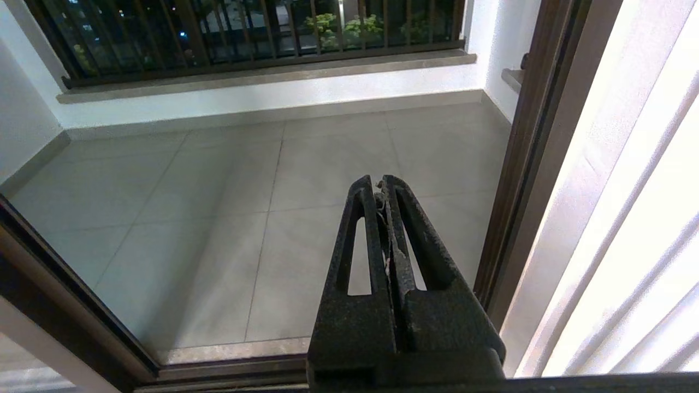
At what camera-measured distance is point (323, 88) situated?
7.197 feet

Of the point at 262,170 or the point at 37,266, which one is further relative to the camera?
the point at 262,170

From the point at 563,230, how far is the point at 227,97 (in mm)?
2089

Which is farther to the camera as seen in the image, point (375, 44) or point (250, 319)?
point (375, 44)

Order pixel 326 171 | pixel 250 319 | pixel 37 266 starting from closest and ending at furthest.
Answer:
1. pixel 37 266
2. pixel 250 319
3. pixel 326 171

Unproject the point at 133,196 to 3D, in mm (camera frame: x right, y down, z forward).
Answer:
(-1080, -4, 1744)

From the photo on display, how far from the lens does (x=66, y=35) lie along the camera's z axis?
2.08 m

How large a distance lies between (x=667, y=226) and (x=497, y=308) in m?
0.46

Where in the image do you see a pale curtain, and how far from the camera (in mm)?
(628, 218), 454 mm

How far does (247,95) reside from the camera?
2.20 m

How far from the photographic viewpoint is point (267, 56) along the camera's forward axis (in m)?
2.24

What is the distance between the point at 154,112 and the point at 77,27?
607 mm

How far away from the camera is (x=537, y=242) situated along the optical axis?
2.137ft

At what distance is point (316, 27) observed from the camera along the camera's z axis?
214.6 cm

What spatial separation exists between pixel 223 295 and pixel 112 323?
0.41 meters

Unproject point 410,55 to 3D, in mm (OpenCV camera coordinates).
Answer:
(375, -892, 2216)

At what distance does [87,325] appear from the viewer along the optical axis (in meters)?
0.86

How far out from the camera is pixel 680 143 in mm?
372
